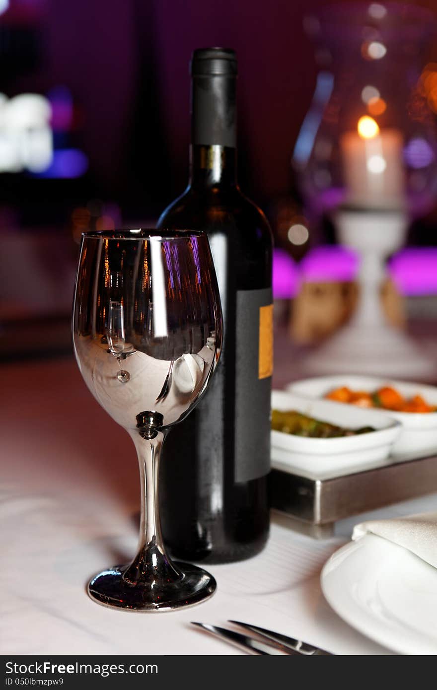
Tell me if the wine glass would slide into a 15cm opening without touching the sides. -> Yes.
What's the real length of the wine glass, longest dimension? I need it in centimeters. Tell me briefly. -> I'd put the wine glass at 21.0cm.
Report the longest visible dimension of the dark wine bottle at (x=244, y=368). I need it in centimeters. Tell me briefly. -> Estimated 31.7cm.
Please identify which of the white plate at (x=330, y=448) and the wine glass is nearest the camera. Tell me briefly. -> That would be the wine glass.
